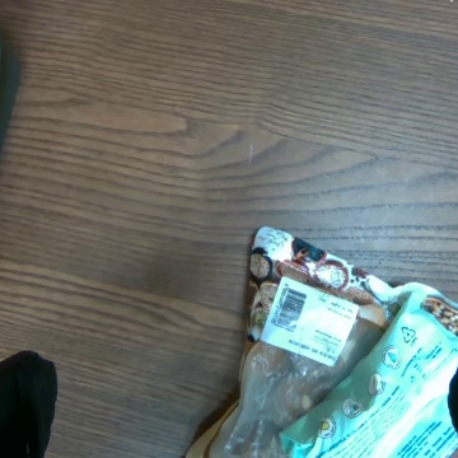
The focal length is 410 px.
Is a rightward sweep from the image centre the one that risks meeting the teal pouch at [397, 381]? yes
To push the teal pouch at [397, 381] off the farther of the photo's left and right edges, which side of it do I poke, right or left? right
